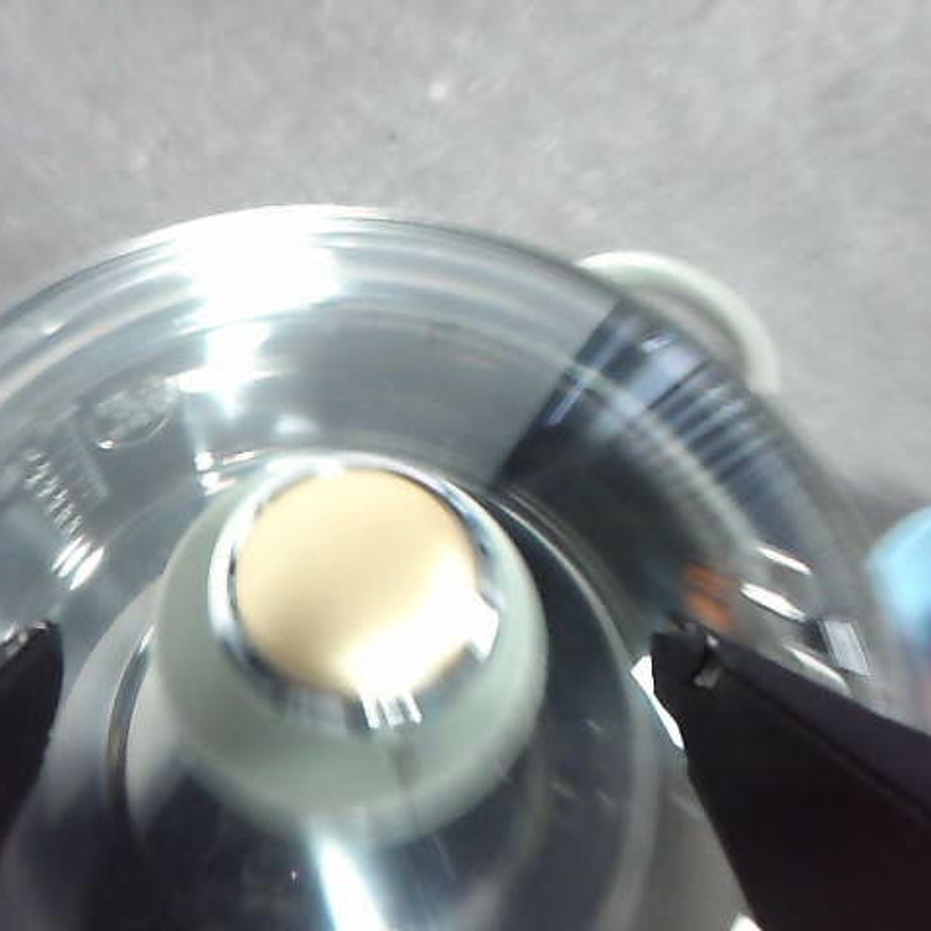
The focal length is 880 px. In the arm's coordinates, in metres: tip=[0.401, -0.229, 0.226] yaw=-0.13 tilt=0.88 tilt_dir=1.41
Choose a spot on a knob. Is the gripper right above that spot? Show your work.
Knob: at (348, 584)
Going straight down, the gripper lands at: (360, 654)
Gap right in the image ≈ -0.001 m
Gap up in the image ≈ 0.011 m
Image right, in the arm's axes = (cos(yaw), sin(yaw)) = (cos(-0.13), sin(-0.13)) = (0.992, -0.130)
Image up, in the arm's axes = (-sin(yaw), cos(yaw)) = (0.130, 0.992)
Move = gap right × image right + gap up × image up = -0.001 × (0.992, -0.130) + 0.011 × (0.130, 0.992) = (0.000, 0.011) m
New position = tip + move = (0.401, -0.229) + (0.000, 0.011) = (0.401, -0.218) m
Distance to move = √(0.000² + 0.011²) = 0.011 m
Lined up (within 0.02 m)? 0.011 < 0.02, so yes
